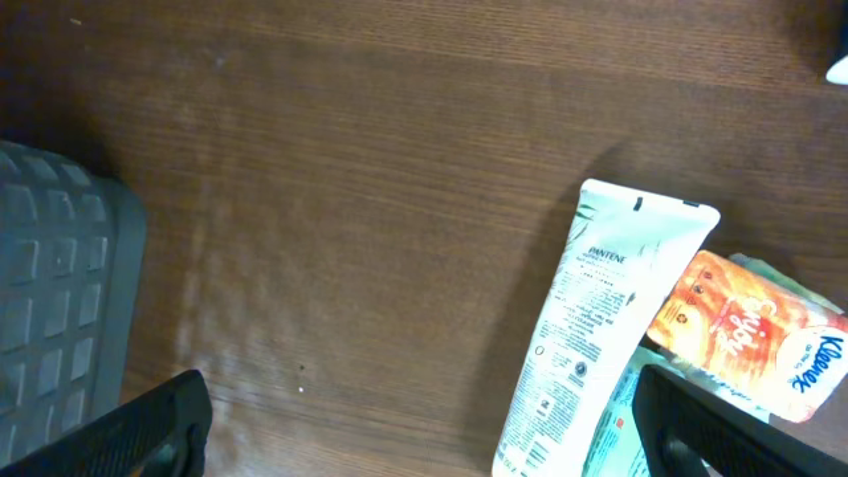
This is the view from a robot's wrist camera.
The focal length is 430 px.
1. Does the end effector need a leftward or rightward shift to align with the white Pantene tube at (637,233)?
Right.
2. Is the gripper going to be short of the white Pantene tube at (637,233) even after moving 10 centimetres in the direction it points?
Yes.
